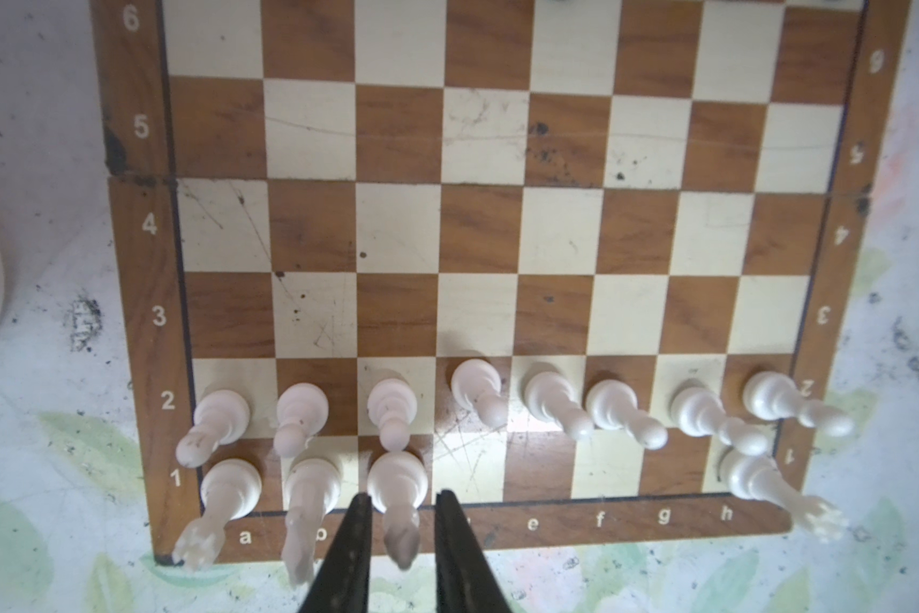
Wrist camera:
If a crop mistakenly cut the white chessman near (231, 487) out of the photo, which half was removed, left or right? left
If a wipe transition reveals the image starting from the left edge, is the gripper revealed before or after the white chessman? after
